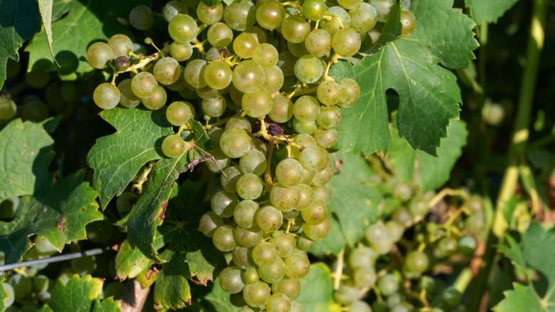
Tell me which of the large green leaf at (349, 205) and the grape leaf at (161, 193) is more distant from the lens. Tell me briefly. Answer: The large green leaf sits farther back.
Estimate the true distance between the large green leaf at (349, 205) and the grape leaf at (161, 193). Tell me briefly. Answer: approx 5.9 inches
